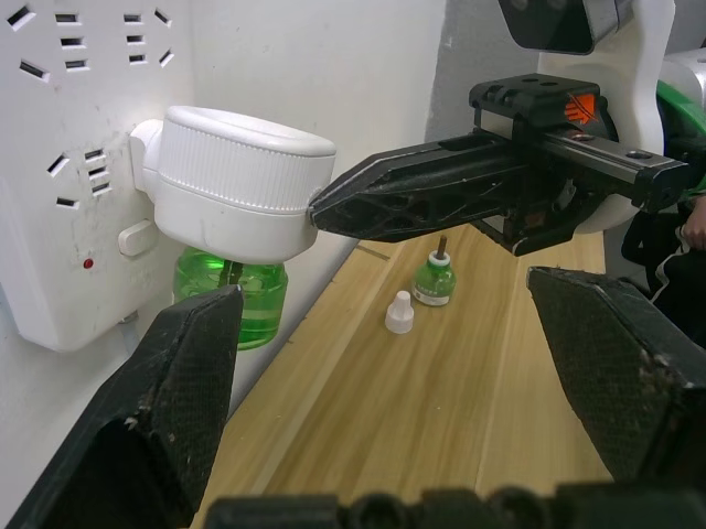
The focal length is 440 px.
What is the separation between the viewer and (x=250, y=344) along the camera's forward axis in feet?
0.518

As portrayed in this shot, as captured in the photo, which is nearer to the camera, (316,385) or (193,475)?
(193,475)

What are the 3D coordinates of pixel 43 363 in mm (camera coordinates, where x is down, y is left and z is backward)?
(41, 129, -179)

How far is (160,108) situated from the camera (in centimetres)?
16.8

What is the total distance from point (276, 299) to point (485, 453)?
0.830ft

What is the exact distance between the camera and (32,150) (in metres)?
0.130

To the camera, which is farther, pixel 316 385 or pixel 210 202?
pixel 316 385

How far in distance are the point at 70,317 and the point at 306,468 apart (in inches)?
8.29

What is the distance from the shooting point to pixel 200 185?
13.0 cm

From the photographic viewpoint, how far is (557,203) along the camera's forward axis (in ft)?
0.494

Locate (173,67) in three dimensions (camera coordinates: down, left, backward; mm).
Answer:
(-77, 70, -169)

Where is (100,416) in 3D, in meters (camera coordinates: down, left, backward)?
(0.021, 0.034, -0.058)

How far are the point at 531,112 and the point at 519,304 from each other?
14.69 inches

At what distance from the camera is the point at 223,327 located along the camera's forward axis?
0.089 m

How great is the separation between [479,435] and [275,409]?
164mm

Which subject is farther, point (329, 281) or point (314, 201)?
point (329, 281)

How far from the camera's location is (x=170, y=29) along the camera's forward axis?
0.528 ft

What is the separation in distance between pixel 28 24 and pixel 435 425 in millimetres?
339

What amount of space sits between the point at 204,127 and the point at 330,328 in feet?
1.060

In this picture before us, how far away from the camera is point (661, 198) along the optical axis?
115 millimetres

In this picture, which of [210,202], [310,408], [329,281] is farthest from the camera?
[329,281]

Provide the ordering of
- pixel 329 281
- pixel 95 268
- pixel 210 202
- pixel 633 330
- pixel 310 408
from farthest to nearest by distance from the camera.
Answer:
pixel 329 281 > pixel 310 408 > pixel 95 268 > pixel 210 202 > pixel 633 330

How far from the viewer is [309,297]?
45.4 centimetres
